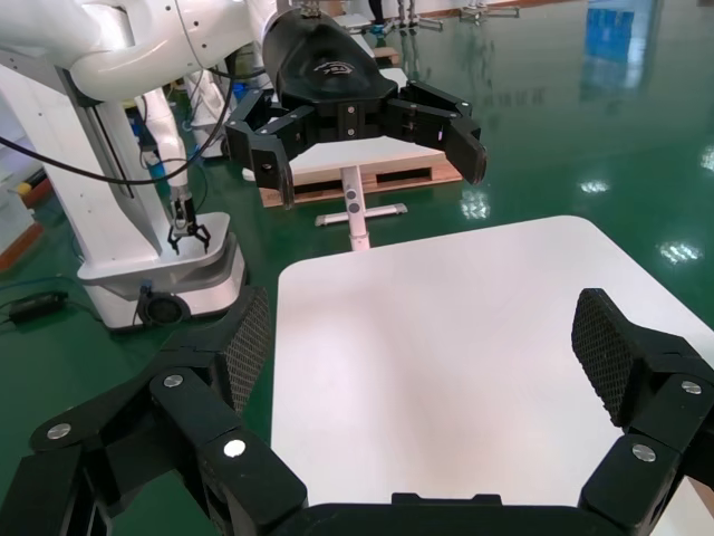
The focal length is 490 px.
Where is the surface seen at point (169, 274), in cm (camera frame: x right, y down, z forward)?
(-46.4, 1.6, 124.9)

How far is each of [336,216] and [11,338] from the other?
4.599ft

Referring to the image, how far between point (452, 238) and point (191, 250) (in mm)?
702

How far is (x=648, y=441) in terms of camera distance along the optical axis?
0.257 feet

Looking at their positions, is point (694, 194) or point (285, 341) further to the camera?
point (694, 194)

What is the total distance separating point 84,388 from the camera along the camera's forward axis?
1638 millimetres

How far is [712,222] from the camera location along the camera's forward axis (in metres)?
1.81

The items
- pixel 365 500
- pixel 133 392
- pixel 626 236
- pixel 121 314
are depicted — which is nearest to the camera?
pixel 133 392

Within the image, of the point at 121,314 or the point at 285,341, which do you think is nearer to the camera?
the point at 285,341

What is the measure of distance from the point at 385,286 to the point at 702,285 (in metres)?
1.34

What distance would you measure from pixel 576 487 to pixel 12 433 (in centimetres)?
164.1

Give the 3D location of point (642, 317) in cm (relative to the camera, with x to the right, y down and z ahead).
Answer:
(40.9, 7.1, 66.4)

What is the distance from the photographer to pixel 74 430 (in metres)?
0.09

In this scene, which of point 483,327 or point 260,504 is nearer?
point 260,504

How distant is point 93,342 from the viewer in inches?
72.37

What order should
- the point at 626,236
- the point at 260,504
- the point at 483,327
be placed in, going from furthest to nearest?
the point at 626,236 > the point at 483,327 > the point at 260,504

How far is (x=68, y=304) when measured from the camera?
6.762 ft

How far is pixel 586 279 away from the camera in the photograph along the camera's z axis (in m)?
0.75

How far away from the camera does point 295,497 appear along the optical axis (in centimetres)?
7.1

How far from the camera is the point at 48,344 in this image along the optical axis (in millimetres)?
1858

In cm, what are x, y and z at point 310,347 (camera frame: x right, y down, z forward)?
(-6.1, 10.9, 66.9)

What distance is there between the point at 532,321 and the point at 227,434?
66.0 cm

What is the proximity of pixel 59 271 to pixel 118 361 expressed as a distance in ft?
2.69
